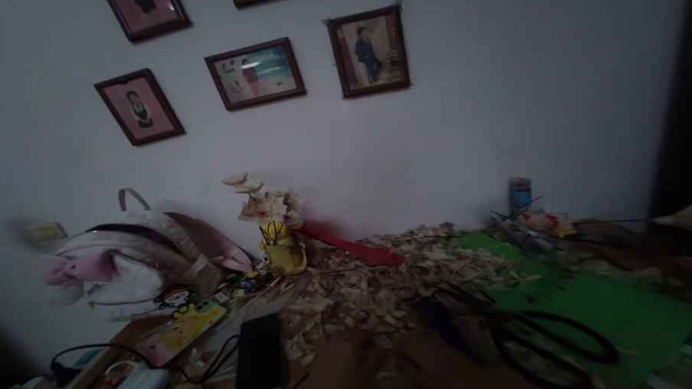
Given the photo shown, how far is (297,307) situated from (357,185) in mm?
393

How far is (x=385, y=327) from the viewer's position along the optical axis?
0.43m

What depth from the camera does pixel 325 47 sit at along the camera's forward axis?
51.5 centimetres

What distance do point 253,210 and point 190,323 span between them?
35.6 cm

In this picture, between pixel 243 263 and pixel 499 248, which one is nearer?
pixel 499 248

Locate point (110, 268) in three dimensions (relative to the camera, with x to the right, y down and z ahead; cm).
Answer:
(-43.6, 18.3, 39.8)

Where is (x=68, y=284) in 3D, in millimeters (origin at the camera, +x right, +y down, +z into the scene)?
(-559, 243, 423)

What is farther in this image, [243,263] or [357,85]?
[243,263]

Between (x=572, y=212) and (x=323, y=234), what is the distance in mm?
684

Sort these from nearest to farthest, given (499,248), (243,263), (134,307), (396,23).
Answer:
(134,307)
(396,23)
(499,248)
(243,263)

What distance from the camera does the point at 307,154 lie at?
618mm

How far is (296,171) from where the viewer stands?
0.63 metres

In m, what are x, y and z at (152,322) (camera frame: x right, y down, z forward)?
(-0.408, 0.358, 0.467)

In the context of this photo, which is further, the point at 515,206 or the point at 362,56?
the point at 515,206

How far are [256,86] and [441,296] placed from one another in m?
0.71

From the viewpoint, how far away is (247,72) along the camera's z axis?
0.52 m

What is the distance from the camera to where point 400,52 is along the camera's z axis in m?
0.53

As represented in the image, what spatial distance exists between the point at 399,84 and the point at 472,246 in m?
0.53

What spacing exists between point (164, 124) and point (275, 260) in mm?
540

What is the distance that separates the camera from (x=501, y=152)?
65.2cm

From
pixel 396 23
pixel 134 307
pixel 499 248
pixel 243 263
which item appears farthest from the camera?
pixel 243 263

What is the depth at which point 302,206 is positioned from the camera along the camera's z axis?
44.5 cm

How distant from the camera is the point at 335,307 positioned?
48.9cm
